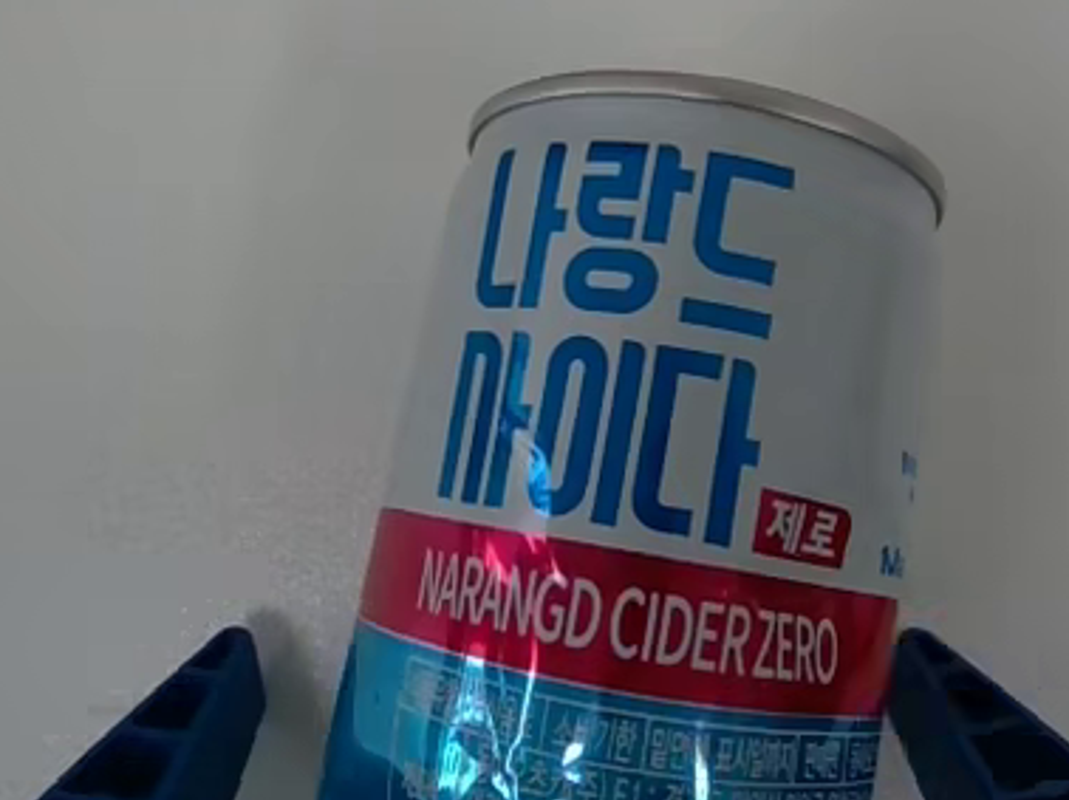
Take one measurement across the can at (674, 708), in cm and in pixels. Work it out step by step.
Real size: about 5.1 cm
Edge pixels: (350, 656), (877, 742)
Size in the image = sqrt((877 - 350)^2 + (742 - 656)^2) = 534 px
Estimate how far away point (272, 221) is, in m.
0.149
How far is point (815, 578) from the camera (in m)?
0.099
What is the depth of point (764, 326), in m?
0.097
